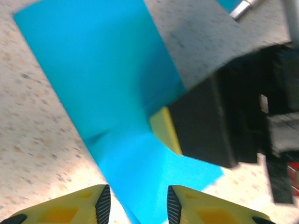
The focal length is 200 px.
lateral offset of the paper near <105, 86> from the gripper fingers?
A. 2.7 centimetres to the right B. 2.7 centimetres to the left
B. 2.7 centimetres to the left
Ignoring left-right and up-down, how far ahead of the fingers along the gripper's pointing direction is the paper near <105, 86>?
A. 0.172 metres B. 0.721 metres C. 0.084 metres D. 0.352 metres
C. 0.084 metres
